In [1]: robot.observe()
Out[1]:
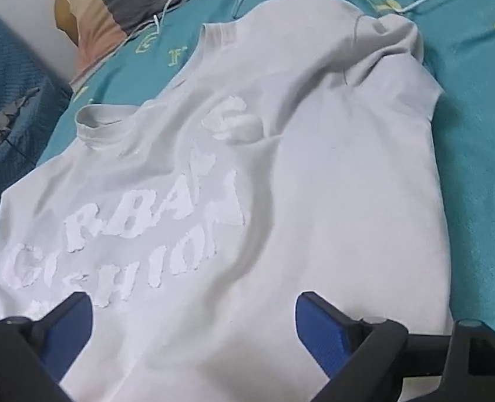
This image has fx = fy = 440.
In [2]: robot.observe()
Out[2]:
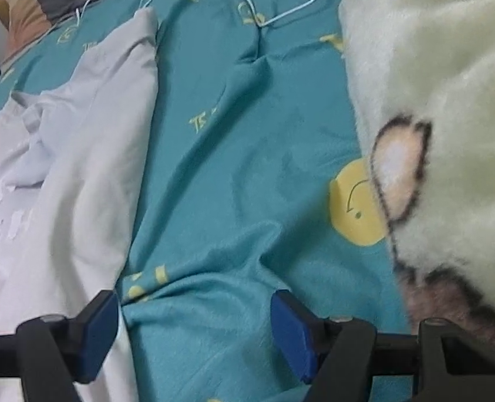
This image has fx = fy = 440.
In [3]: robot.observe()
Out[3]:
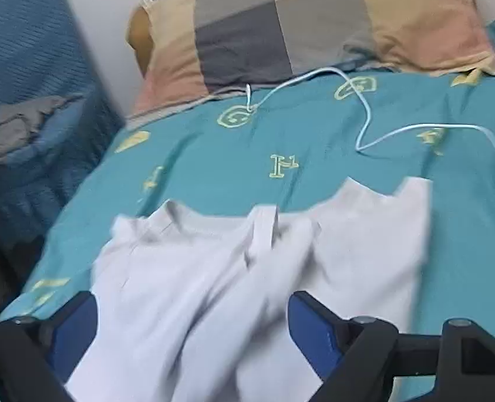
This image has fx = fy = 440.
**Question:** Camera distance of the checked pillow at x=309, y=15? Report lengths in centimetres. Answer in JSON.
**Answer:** {"estimate_cm": 77.2}

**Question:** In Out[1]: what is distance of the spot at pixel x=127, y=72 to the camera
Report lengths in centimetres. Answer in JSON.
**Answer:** {"estimate_cm": 69.6}

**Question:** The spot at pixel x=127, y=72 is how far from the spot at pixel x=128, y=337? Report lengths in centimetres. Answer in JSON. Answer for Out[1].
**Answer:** {"estimate_cm": 53.1}

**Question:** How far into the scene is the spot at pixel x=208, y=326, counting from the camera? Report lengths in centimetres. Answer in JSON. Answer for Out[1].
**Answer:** {"estimate_cm": 21.9}

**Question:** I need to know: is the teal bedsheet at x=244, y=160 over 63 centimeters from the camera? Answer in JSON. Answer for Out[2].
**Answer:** {"estimate": false}

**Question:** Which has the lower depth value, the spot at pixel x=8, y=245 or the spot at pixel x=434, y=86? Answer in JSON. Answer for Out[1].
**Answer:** {"estimate": "spot at pixel x=434, y=86"}

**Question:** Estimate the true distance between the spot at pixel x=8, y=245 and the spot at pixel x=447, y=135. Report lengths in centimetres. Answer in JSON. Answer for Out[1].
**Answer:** {"estimate_cm": 48.0}

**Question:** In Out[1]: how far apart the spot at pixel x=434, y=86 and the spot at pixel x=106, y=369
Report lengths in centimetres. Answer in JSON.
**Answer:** {"estimate_cm": 29.0}

